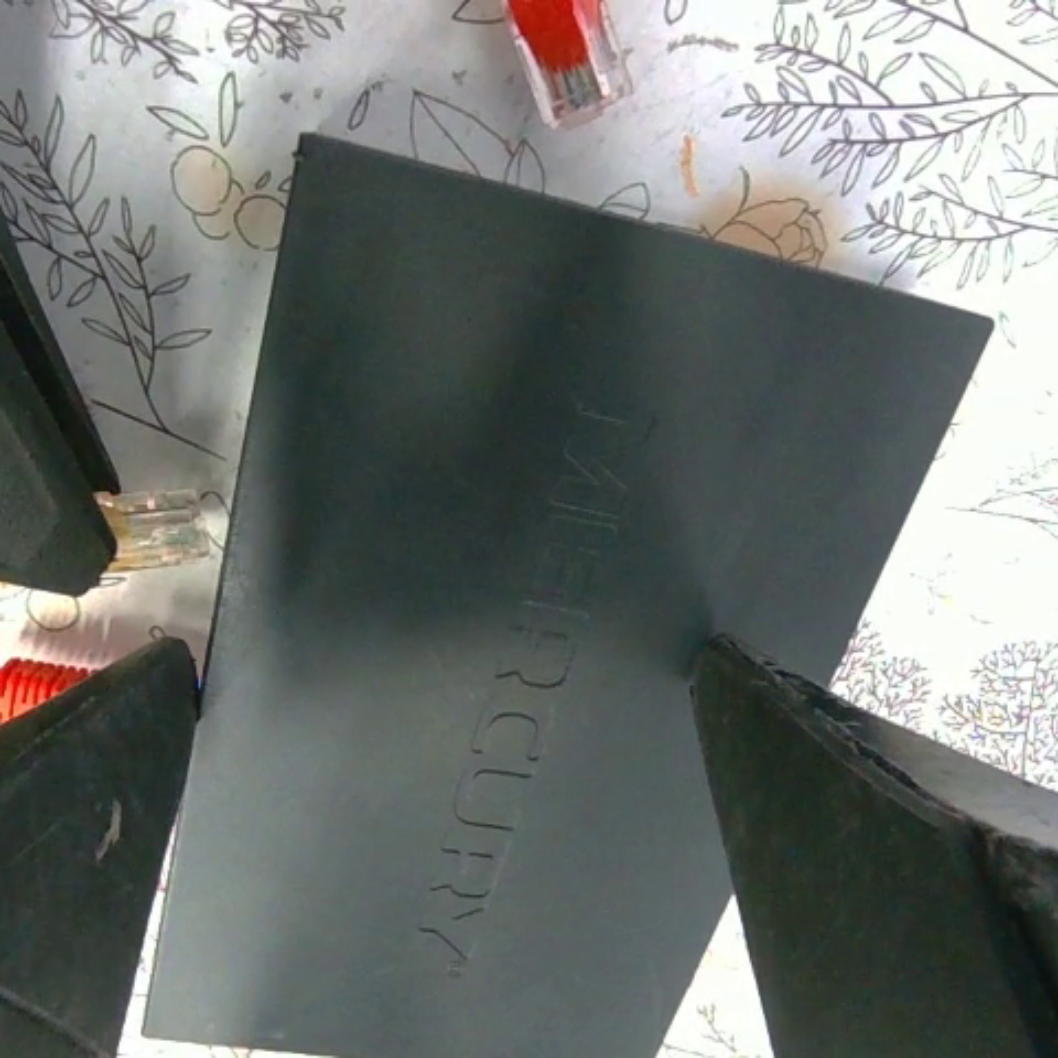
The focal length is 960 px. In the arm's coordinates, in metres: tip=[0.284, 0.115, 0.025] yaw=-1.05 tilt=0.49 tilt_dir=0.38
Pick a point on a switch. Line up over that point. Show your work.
Switch: pixel (565, 508)
Where the gripper would land: (444, 657)
Gap right in the image ≈ 0.017 m
Gap up in the image ≈ 0.025 m
Image right, in the arm's axes = (cos(yaw), sin(yaw)) = (cos(-1.05), sin(-1.05)) = (0.498, -0.867)
Image up, in the arm's axes = (-sin(yaw), cos(yaw)) = (0.867, 0.498)
Move = gap right × image right + gap up × image up = 0.017 × (0.498, -0.867) + 0.025 × (0.867, 0.498) = (0.030, -0.002) m
New position = tip + move = (0.284, 0.115) + (0.030, -0.002) = (0.314, 0.113) m
Length of the move = √(0.030² + (-0.002)²) = 0.030 m
Lined up already (within 0.02 m)? 0.030 ≥ 0.02, so no
